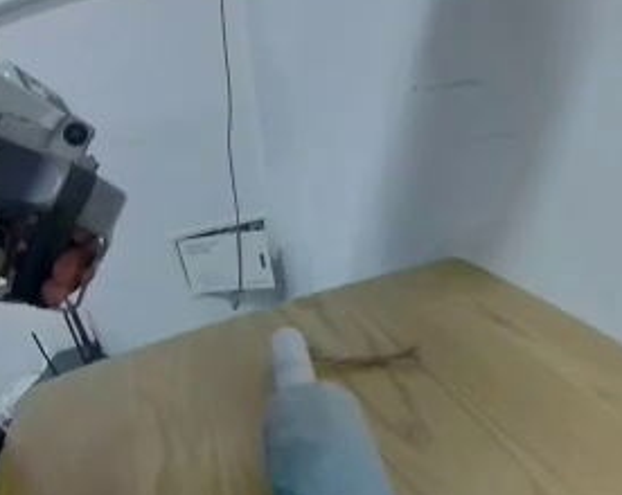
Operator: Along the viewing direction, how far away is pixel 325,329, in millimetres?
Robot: Looks like 356mm.
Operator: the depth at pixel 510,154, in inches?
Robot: I'd estimate 15.2in.
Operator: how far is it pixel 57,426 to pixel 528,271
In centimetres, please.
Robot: Just about 55.1cm.
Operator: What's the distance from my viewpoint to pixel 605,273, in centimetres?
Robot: It's about 28.7cm away.
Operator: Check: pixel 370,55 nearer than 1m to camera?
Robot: yes
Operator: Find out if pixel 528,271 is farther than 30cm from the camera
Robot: yes
